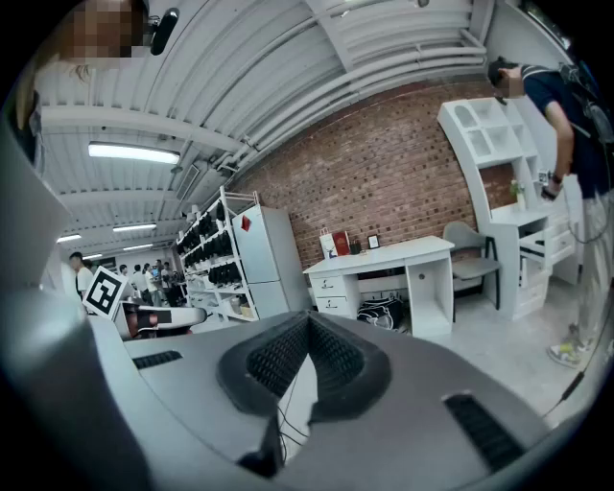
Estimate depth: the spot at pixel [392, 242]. 55in, roughly.
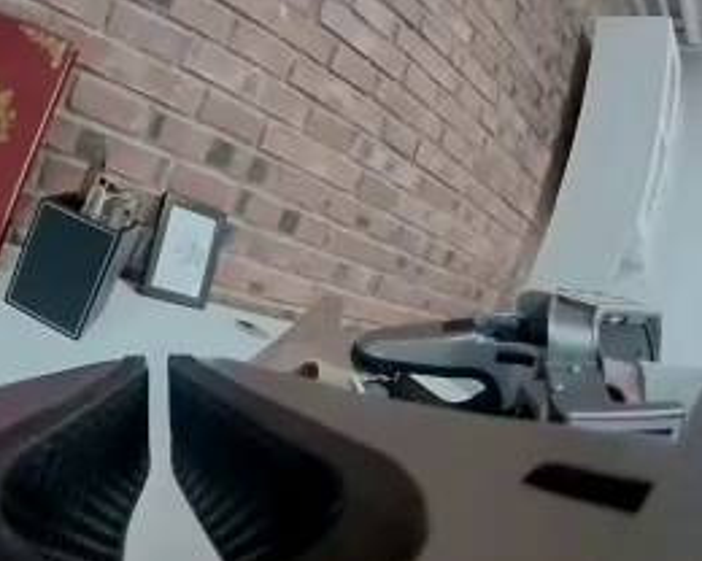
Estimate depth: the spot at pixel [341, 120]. 27in, roughly.
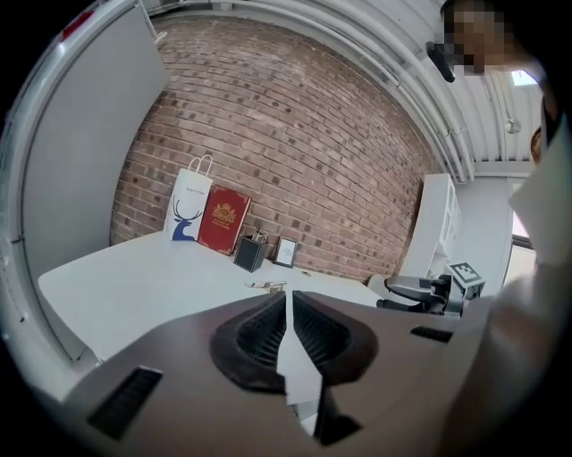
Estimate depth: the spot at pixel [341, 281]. 30in, roughly.
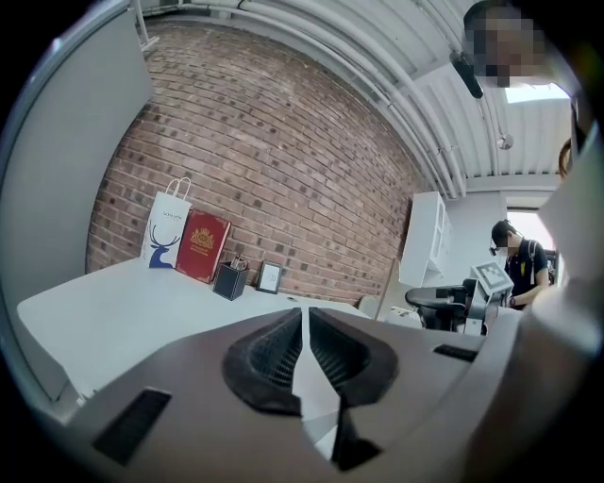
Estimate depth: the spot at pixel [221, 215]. 24in, roughly.
